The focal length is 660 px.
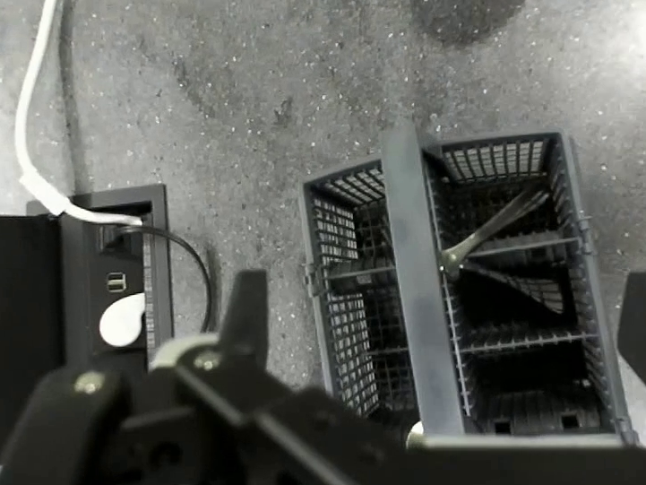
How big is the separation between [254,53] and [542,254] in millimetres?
268

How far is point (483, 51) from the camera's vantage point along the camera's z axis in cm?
47.0

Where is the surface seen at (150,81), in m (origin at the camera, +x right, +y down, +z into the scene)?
(-0.144, -0.135, 0.544)

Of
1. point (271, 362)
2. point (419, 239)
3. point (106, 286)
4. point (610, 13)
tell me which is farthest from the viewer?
point (106, 286)

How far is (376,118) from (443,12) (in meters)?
0.091

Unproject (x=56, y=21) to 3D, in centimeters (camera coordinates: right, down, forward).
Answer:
(-23.4, -19.4, 57.1)

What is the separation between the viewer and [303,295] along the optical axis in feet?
1.638

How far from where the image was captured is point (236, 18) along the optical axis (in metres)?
0.525

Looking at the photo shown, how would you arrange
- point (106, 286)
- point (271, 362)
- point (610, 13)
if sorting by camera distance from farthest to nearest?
point (106, 286), point (271, 362), point (610, 13)

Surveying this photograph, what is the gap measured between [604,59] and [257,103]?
0.254 metres

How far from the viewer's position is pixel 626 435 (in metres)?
0.347

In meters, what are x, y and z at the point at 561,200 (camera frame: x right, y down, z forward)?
(0.151, -0.027, 0.418)

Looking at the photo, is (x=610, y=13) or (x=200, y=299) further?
(x=200, y=299)

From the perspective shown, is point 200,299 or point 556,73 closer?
point 556,73

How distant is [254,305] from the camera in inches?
5.40

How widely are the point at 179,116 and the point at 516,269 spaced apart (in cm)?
29.0

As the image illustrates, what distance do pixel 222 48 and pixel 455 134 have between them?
20.2 cm

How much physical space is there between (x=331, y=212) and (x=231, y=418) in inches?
13.76

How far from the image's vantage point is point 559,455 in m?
0.096

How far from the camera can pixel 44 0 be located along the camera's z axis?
0.577m

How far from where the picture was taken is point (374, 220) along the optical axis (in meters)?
0.485

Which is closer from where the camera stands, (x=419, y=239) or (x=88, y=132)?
(x=419, y=239)

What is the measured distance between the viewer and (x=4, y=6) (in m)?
0.590
